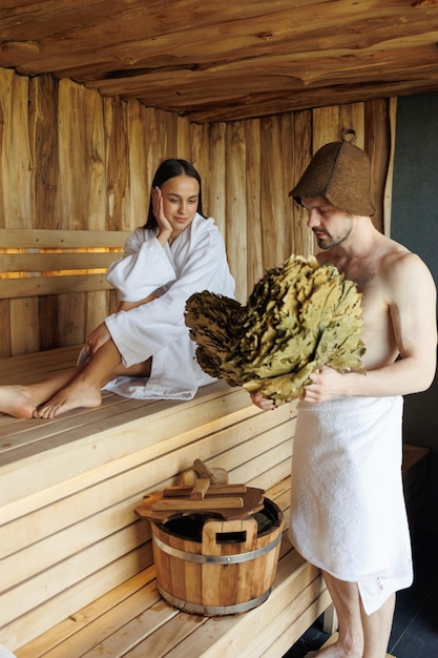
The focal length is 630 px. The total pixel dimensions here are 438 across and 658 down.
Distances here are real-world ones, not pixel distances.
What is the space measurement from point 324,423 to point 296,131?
98.2 inches

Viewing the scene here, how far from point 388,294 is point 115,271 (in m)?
1.32

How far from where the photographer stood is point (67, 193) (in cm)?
356

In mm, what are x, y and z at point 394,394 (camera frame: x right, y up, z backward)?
(514, -192, -1858)

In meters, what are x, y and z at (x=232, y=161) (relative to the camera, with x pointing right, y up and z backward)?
(0.09, 1.14, -4.31)

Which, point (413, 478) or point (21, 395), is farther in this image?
point (413, 478)

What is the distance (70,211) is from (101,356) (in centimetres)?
138

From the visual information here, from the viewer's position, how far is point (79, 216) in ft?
12.0

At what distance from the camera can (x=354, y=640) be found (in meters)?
2.22

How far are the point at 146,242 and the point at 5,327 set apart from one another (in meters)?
1.06

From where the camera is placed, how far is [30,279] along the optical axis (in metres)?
3.41

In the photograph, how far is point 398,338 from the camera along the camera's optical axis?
6.04 feet

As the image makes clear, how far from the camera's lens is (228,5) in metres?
2.30

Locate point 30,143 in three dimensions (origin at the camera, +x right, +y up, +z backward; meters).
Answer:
(-0.98, 0.97, -3.32)

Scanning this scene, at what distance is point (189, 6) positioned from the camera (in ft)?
7.55

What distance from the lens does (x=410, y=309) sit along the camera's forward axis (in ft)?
5.95

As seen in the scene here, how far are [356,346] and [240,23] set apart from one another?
1.50m

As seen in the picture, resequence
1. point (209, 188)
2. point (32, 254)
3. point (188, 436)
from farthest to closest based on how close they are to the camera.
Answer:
point (209, 188) → point (32, 254) → point (188, 436)

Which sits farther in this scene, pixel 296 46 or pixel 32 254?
pixel 32 254

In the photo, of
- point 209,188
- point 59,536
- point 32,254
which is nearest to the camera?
point 59,536

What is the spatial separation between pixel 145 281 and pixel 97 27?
3.35 feet

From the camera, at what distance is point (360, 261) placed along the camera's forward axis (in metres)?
1.99

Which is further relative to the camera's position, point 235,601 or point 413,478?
point 413,478
